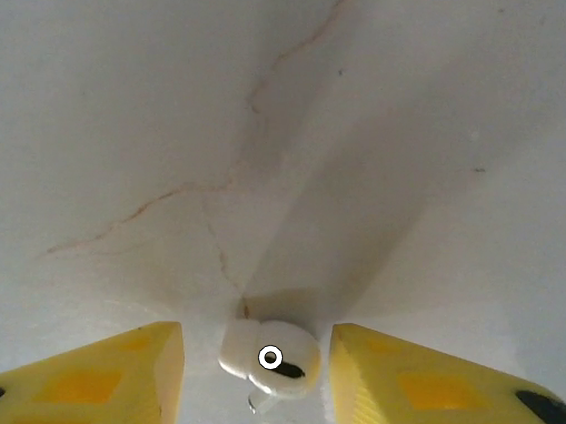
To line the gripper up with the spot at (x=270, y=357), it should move 0.3 centimetres right and 0.1 centimetres down.
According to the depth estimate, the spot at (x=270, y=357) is 9.1 centimetres from the camera.
